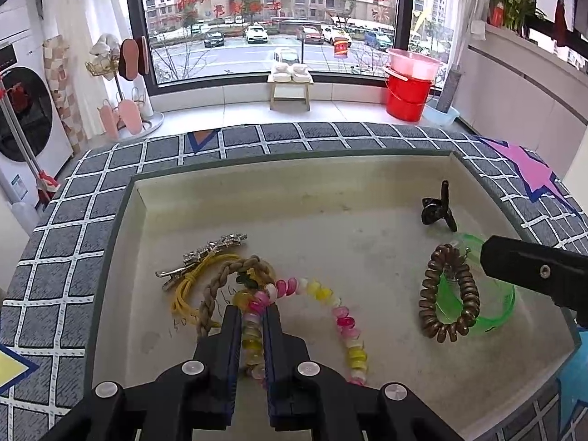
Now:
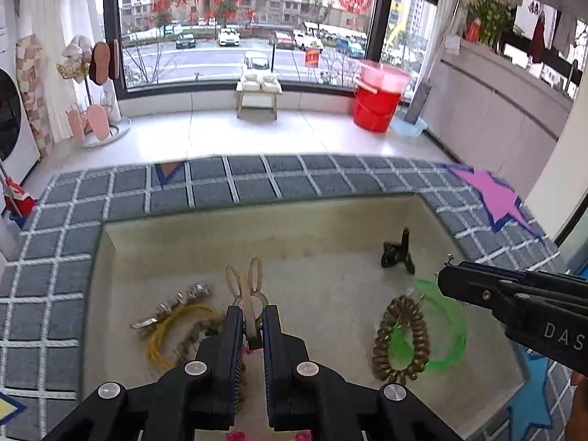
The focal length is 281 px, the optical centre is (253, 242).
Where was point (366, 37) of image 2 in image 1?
[393, 28]
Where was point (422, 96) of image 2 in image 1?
[453, 84]
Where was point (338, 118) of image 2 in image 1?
[371, 107]
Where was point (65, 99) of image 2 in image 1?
[96, 96]
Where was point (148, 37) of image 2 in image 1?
[175, 37]
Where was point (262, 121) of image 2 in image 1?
[295, 111]
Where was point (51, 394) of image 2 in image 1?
[66, 351]
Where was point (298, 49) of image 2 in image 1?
[327, 43]
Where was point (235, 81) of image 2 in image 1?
[266, 74]
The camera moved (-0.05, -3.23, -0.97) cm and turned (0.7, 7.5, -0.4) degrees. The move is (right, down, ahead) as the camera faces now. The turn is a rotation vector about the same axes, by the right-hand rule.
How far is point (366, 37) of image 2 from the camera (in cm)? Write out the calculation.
Same point in image 1: (393, 28)
Lens distortion: too large to triangulate
Estimated depth ≈ 145.4 cm
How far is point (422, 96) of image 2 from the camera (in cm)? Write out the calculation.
Same point in image 1: (453, 84)
Lens distortion: too large to triangulate
Estimated depth ≈ 154.7 cm
